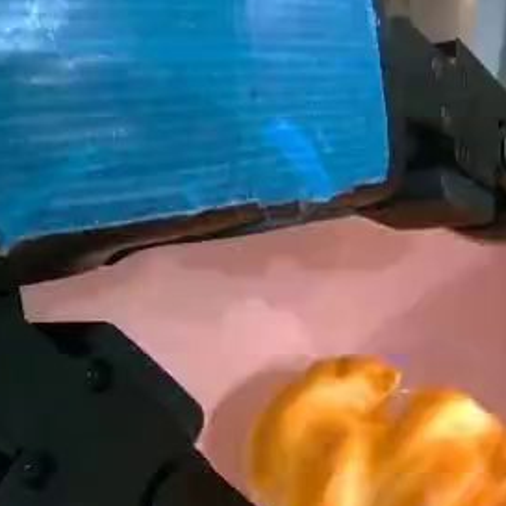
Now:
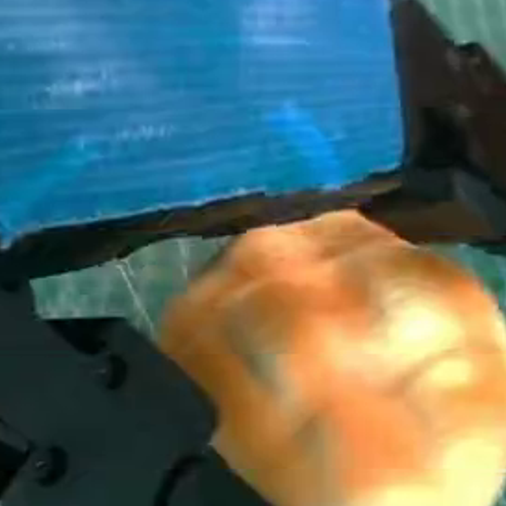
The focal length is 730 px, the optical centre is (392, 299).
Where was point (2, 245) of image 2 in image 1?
on the gripper
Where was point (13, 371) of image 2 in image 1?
on the gripper
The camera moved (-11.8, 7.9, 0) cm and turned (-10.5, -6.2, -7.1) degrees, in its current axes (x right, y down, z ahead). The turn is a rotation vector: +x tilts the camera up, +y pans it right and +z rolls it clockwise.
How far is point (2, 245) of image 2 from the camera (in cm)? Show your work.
Same point in image 1: it moves with the camera, so can't triangulate
Depth ≈ 5.8 cm
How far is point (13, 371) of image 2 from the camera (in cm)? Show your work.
Same point in image 1: it moves with the camera, so can't triangulate
Depth ≈ 7.1 cm
